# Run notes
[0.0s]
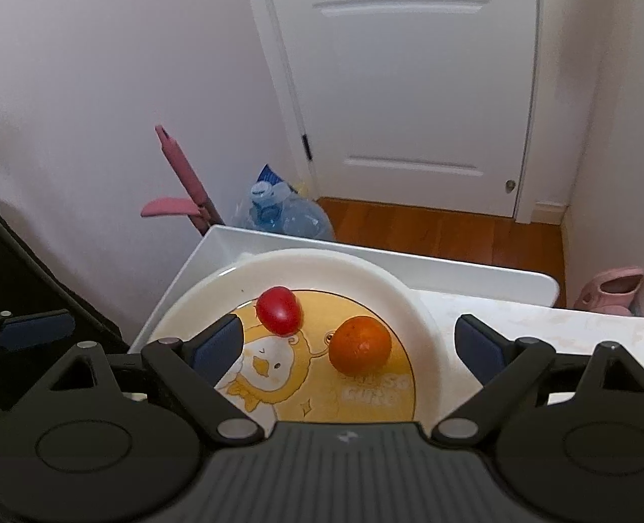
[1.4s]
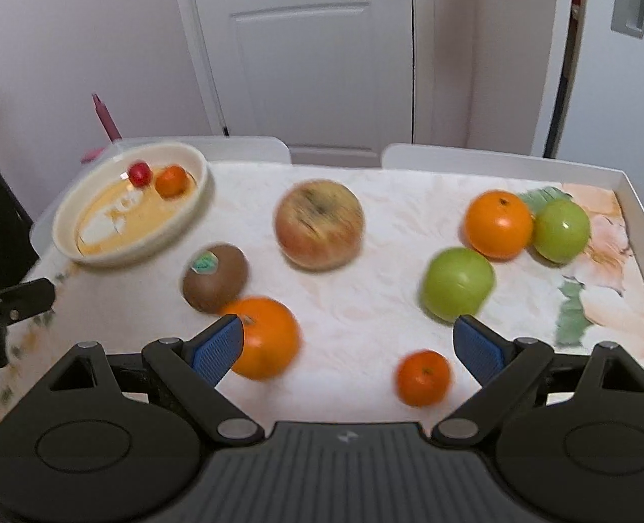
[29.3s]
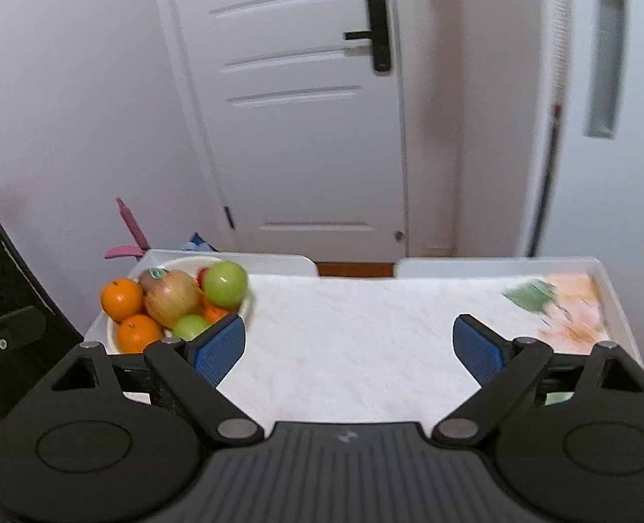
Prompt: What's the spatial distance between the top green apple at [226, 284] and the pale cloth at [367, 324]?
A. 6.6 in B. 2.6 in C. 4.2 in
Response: A

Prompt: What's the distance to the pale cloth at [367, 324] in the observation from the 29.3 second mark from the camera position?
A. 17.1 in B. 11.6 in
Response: A

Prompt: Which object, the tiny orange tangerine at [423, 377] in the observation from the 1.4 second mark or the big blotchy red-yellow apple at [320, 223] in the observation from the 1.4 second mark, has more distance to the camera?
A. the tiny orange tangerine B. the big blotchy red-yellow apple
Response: B

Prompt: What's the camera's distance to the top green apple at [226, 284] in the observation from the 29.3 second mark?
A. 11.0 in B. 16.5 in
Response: B

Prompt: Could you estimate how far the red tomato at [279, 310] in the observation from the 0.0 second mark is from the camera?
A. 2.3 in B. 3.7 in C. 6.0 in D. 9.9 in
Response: D

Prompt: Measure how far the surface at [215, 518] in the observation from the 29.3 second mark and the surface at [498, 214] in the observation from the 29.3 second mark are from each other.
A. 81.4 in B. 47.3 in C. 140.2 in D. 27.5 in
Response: D

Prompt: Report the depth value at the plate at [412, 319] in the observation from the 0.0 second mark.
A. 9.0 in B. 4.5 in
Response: A

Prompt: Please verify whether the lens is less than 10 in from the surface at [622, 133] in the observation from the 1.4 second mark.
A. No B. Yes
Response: A

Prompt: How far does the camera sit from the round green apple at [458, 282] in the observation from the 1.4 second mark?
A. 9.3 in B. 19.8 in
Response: A

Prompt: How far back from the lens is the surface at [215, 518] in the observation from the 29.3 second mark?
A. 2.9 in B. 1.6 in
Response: B

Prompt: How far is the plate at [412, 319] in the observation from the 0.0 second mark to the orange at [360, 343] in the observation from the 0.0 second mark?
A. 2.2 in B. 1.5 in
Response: B

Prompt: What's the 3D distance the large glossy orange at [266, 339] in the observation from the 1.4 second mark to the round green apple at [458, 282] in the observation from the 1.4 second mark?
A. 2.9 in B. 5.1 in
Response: B

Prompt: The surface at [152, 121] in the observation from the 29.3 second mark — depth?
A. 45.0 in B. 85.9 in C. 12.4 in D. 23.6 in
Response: A

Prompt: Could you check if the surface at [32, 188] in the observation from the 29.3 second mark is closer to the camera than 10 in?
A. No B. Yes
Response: A

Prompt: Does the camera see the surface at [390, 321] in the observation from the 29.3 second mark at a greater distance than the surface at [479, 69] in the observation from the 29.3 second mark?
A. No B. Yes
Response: A

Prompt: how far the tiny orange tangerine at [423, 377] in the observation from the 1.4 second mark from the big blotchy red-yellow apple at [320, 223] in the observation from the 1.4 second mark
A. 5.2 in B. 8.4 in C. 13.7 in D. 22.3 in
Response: A

